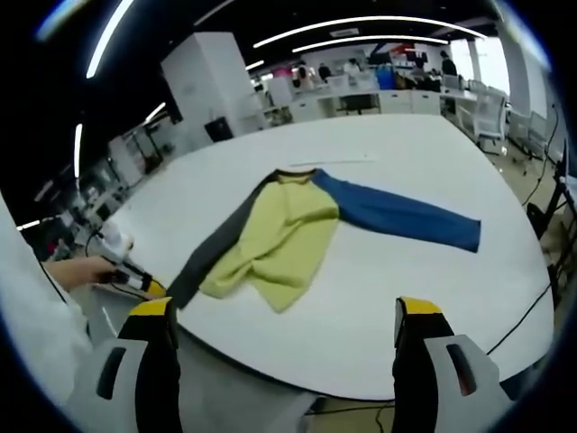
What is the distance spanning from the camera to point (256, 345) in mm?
233

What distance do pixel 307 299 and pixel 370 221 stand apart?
0.611 ft

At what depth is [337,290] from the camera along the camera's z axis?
0.27m

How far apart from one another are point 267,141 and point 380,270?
0.92m

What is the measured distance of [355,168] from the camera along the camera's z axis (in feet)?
1.69

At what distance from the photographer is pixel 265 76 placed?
4.78 metres

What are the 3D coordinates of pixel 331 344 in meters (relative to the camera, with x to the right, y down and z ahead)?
(0.061, 0.169, 0.208)

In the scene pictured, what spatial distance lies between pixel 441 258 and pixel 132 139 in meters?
6.83

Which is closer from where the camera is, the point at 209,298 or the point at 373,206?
the point at 209,298

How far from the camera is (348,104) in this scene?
2756 mm

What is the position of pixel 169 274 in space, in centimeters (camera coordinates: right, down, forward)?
(-29.7, 14.7, 40.9)

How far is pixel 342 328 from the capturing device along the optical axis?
0.722 feet

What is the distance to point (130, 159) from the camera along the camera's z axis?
13.958 feet

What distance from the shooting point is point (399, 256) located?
0.27 meters

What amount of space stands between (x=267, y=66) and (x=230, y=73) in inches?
133.32

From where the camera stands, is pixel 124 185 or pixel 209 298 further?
pixel 124 185

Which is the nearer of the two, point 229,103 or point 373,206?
point 373,206
